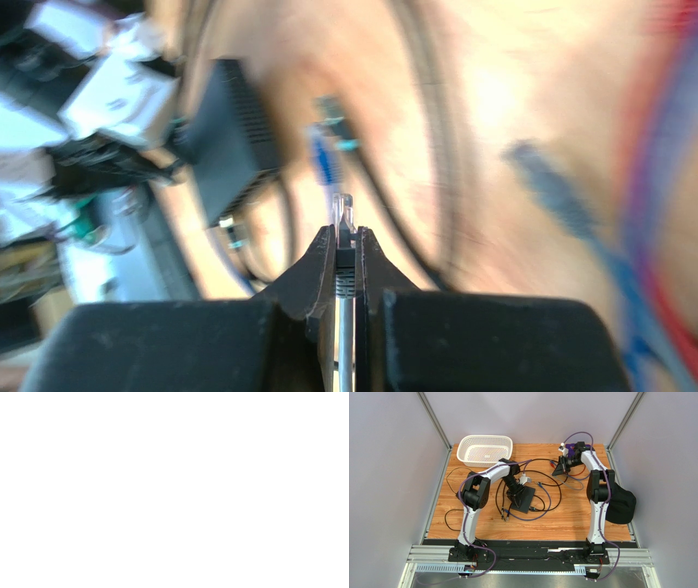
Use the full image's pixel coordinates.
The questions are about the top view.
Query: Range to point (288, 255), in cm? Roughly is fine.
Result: About 31 centimeters from the camera.
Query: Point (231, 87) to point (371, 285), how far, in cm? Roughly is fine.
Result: They're about 25 centimeters apart.
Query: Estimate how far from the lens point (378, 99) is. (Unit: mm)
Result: Around 218 millimeters.
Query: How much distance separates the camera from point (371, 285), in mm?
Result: Maybe 84 millimeters.
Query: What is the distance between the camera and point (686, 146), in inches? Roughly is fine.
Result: It's roughly 5 inches from the lens.
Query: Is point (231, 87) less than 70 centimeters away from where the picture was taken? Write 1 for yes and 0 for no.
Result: 1
